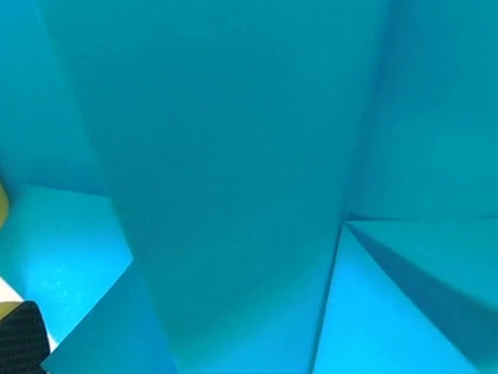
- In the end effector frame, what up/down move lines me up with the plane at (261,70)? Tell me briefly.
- I'd say 41 millimetres up.
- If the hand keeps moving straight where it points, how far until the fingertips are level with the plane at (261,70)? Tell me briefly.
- 16 millimetres from the fingertips.
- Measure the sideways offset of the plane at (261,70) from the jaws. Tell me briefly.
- Approximately 5 millimetres left.
